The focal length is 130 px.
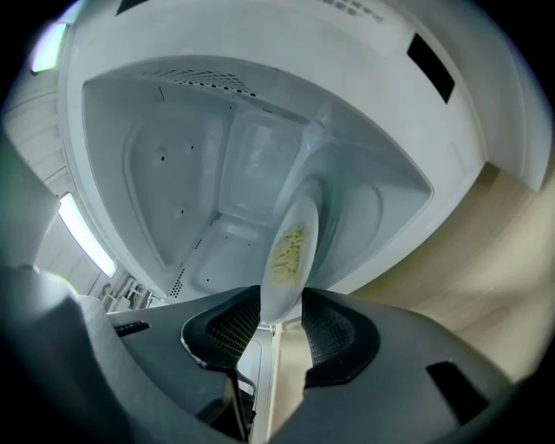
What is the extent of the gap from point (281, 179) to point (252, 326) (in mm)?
297

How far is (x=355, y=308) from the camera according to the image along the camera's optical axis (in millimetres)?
61

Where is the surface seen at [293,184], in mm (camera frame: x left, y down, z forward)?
(-37, -86, 301)

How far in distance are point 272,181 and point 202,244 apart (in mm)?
230

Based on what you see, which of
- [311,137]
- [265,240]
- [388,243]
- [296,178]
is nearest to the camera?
[388,243]

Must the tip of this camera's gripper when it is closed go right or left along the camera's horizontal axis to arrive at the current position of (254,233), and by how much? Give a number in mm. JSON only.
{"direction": "left", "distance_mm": 61}

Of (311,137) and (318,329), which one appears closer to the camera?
(318,329)

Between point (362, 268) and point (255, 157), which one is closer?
point (362, 268)

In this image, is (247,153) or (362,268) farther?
(247,153)

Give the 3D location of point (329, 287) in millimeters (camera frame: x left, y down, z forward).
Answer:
(-40, 52, 92)

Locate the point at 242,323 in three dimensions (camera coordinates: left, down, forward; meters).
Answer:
(0.025, 0.071, 0.076)

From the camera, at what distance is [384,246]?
0.204ft

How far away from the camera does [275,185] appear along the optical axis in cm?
32.6

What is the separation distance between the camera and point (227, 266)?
11.18 inches

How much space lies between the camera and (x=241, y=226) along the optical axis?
37.1cm

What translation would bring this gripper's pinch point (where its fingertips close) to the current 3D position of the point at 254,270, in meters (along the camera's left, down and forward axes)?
(0.048, 0.066, 0.190)

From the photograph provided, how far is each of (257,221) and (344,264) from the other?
1.052 feet

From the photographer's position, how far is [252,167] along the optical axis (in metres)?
0.300

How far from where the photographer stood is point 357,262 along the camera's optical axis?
0.077 meters

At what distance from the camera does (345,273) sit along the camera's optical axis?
0.083 metres

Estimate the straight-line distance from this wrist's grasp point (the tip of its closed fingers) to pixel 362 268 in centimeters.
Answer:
7.3

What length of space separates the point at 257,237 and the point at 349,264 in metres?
0.308

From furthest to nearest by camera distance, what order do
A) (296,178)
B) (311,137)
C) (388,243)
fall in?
(296,178), (311,137), (388,243)

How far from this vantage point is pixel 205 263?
0.262m

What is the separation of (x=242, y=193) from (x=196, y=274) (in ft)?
0.739

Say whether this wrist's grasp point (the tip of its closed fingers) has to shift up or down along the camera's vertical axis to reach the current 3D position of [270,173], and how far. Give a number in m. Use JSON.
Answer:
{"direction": "up", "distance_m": 0.167}

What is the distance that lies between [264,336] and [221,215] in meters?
0.316
